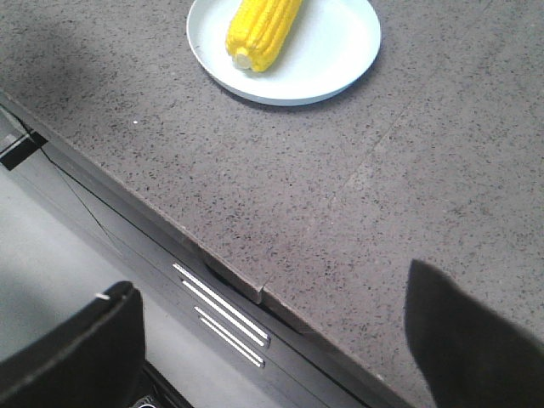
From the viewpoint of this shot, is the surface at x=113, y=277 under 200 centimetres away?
Yes.

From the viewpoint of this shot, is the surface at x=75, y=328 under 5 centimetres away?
No.

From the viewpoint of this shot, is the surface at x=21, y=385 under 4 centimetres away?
No.

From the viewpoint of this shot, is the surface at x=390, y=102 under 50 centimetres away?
Yes.

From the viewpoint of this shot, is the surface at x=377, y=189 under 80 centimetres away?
Yes.

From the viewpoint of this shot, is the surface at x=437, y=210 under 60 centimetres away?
Yes.

